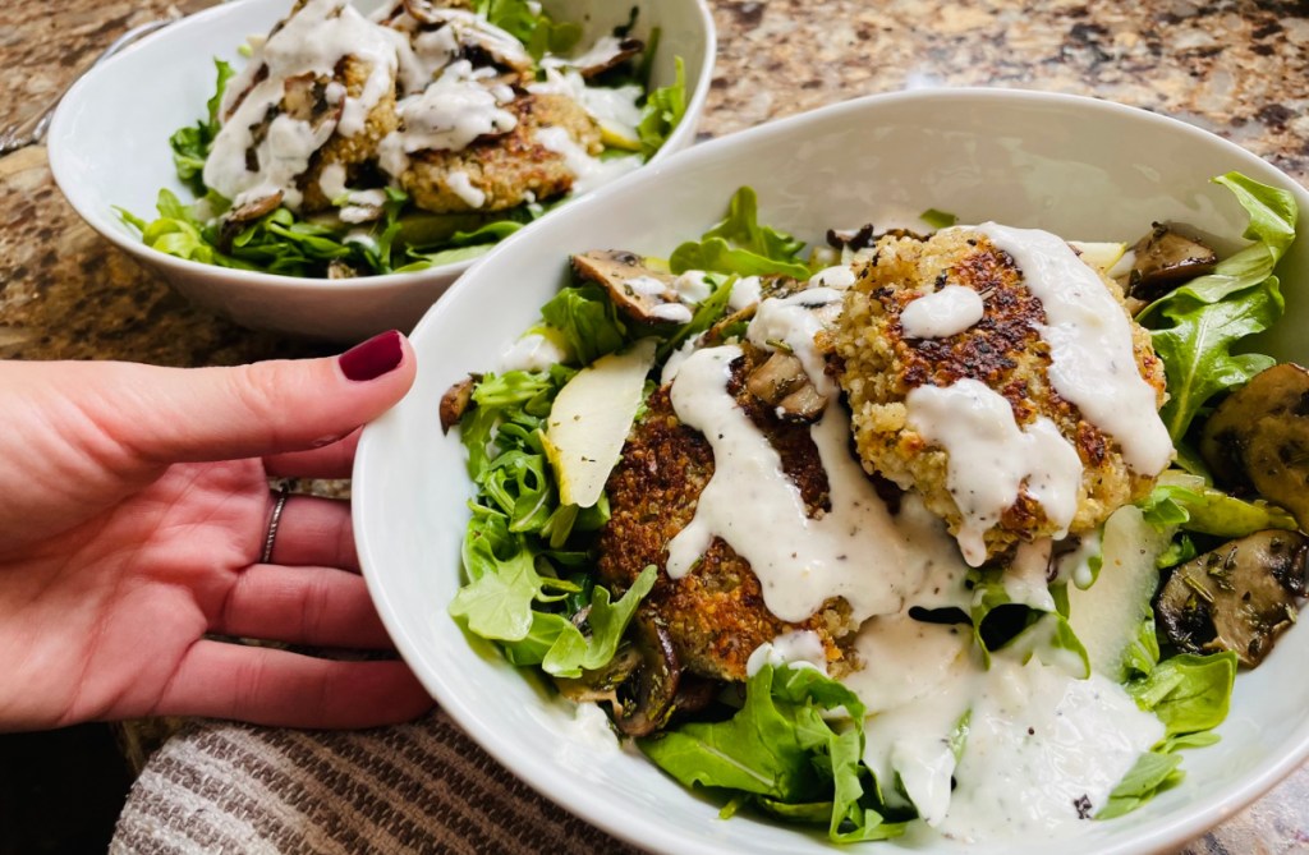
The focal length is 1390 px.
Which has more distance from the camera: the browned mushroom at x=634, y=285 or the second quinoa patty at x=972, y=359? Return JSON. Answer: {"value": "browned mushroom"}
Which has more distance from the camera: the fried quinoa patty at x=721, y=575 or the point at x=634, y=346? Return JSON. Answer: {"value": "point at x=634, y=346"}
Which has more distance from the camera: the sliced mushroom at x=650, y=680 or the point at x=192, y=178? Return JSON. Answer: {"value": "point at x=192, y=178"}
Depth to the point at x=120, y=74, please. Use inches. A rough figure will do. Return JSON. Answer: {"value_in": 17}
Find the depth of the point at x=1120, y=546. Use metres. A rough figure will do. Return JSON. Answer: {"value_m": 0.29}
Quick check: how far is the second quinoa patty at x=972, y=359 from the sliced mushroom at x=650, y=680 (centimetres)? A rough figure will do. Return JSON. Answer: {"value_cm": 9}
